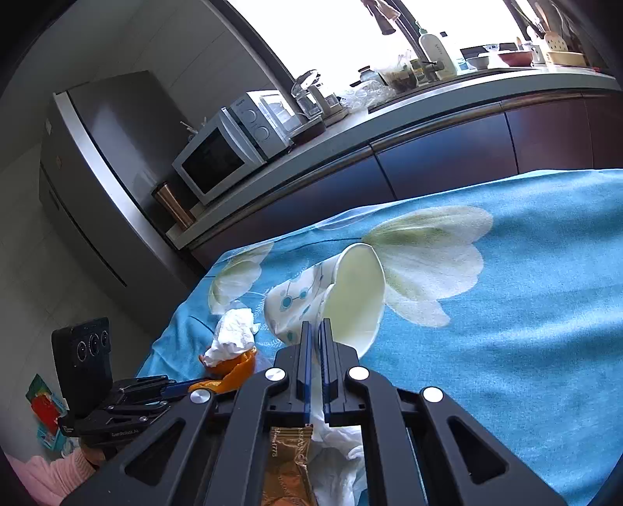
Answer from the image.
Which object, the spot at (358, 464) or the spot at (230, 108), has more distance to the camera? the spot at (230, 108)
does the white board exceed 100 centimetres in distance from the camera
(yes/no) I can't find the white board in this picture.
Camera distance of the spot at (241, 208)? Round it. approx. 64 centimetres
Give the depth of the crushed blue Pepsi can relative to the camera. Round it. There isn't a crushed blue Pepsi can in this view.
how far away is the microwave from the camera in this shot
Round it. approx. 70 centimetres
